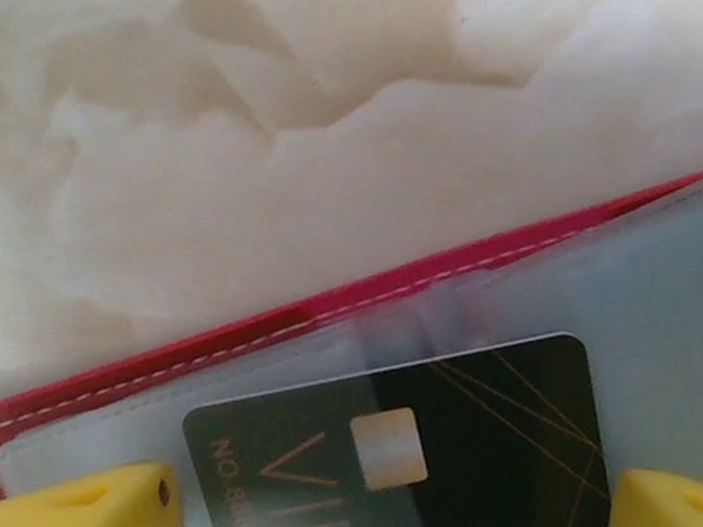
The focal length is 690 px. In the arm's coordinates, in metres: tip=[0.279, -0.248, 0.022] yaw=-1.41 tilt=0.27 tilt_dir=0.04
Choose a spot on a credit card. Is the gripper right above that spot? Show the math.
Credit card: pixel (420, 498)
Where the gripper would land: (394, 494)
Error right in the picture ≈ 0.004 m
Error up in the picture ≈ -0.001 m
Picture right, in the arm's axes = (cos(yaw), sin(yaw)) = (cos(-1.41), sin(-1.41)) = (0.160, -0.987)
Picture up, in the arm's axes = (-sin(yaw), cos(yaw)) = (0.987, 0.160)
Move = error right × picture right + error up × picture up = 0.004 × (0.160, -0.987) + (-0.001) × (0.987, 0.160) = (0.000, -0.004) m
Goal = tip + move = (0.279, -0.248) + (0.000, -0.004) = (0.279, -0.252) m
Length of the move = √(0.000² + (-0.004)²) = 0.004 m
Lined up (within 0.02 m)? 0.004 < 0.02, so yes
